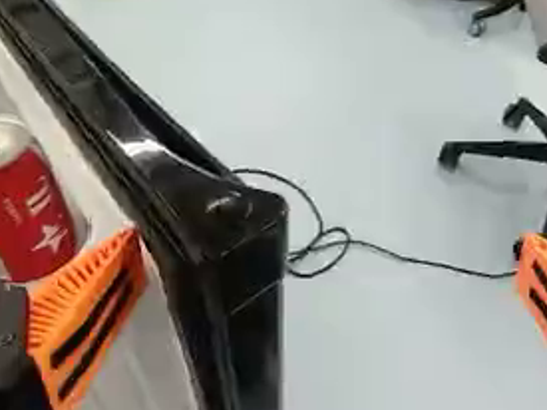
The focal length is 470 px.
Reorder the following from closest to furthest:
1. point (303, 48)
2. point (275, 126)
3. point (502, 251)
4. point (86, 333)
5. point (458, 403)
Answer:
point (86, 333)
point (458, 403)
point (502, 251)
point (275, 126)
point (303, 48)

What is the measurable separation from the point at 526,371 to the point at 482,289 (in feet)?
0.627

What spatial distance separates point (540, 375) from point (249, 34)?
1.554 meters

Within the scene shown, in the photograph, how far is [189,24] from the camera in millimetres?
1952

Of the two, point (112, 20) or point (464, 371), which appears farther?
point (112, 20)

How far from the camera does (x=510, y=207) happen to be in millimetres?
1230

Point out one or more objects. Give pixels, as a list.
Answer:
- red can (4, 204)
- door (197, 225)

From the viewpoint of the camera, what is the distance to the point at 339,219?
47.81 inches

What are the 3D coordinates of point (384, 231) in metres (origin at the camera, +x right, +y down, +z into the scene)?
(0.285, 0.068, 1.185)

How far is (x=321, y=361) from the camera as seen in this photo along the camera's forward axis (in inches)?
37.98

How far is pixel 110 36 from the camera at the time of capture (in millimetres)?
1875

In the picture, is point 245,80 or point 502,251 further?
point 245,80

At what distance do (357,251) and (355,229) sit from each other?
68 millimetres

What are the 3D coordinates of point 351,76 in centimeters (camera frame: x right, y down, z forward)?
(28.9, -47.1, 168.2)

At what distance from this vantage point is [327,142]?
1.424 m

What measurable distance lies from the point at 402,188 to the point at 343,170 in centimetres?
17.6

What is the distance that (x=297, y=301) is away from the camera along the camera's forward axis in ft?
3.486

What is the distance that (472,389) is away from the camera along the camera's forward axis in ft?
3.007
